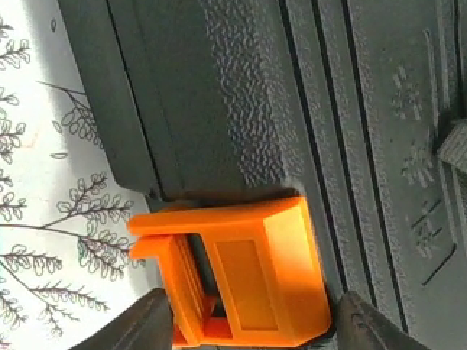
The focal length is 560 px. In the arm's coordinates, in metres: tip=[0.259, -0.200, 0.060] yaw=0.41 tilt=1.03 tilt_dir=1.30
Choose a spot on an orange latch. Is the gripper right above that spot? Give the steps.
Orange latch: pixel (260, 249)
Where the gripper would land: (252, 301)
Gap right in the picture: about -0.009 m
Gap up in the picture: about 0.017 m
Picture right, in the arm's axes = (cos(yaw), sin(yaw)) = (cos(0.41), sin(0.41)) = (0.917, 0.399)
Picture up, in the arm's axes = (-sin(yaw), cos(yaw)) = (-0.399, 0.917)
Move = gap right * picture right + gap up * picture up = -0.009 * (0.917, 0.399) + 0.017 * (-0.399, 0.917) = (-0.015, 0.012) m
Target = tip + move = (0.259, -0.200) + (-0.015, 0.012) = (0.244, -0.188) m
Length of the move = sqrt((-0.015)^2 + 0.012^2) = 0.019 m
Lined up (within 0.02 m)? 0.019 < 0.02, so yes
